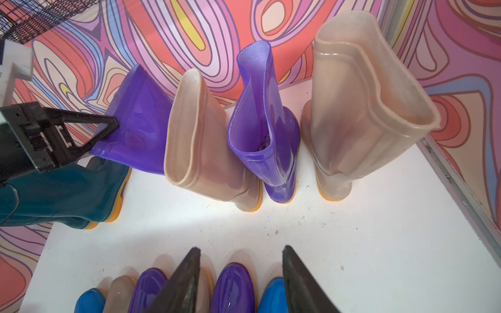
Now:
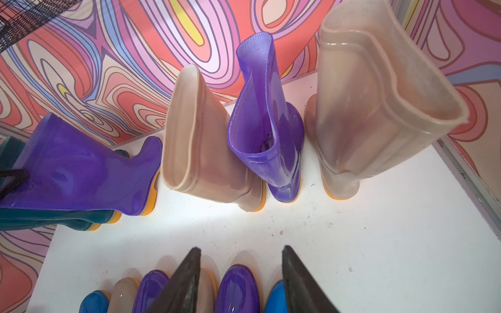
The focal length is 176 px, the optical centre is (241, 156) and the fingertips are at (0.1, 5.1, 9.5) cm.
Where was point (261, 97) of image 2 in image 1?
[259, 101]
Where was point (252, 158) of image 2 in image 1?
[250, 156]
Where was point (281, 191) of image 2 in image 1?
[276, 191]
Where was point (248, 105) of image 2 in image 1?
[247, 108]
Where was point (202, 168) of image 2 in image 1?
[202, 165]
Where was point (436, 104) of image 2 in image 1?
[414, 111]
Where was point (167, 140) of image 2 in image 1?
[170, 140]
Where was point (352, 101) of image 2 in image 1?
[343, 106]
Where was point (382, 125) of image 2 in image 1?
[368, 129]
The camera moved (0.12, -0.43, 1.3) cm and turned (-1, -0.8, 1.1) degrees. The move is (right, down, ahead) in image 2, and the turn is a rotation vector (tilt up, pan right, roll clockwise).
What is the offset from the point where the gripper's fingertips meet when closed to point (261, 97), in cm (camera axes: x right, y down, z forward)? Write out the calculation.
Same point in image 1: (259, 101)
Lens distortion: small
Without the rotation = (259, 101) rotated by (1, 0.8, -1.1) degrees = (260, 97)
Parallax in x = 260 - 261 = -1 px, too small to triangulate
Estimated depth ≈ 21.5 cm
Right of the camera ≈ 2.4 cm
Down from the camera ≈ -6.7 cm
Offset = (right, down, depth) - fingertips = (2.4, -6.7, 21.5) - (0.1, 5.1, 9.5) = (2.3, -11.8, 12.0) cm
Between the fingers? no
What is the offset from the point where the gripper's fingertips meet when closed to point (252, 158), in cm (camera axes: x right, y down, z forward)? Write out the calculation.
Same point in image 1: (250, 156)
Lens distortion: small
Without the rotation = (250, 156) rotated by (1, 0.8, -1.1) degrees = (252, 153)
Parallax in y = 153 - 158 = -5 px, too small to triangulate
Estimated depth ≈ 15.2 cm
Right of the camera = (x - centre x) × depth / focal length = (252 - 241) × 15.2 / 176 = 0.9 cm
Down from the camera = (y - centre y) × depth / focal length = (158 - 156) × 15.2 / 176 = 0.2 cm
Offset = (right, down, depth) - fingertips = (0.9, 0.2, 15.2) - (0.1, 5.1, 9.5) = (0.8, -4.9, 5.7) cm
Between the fingers? no
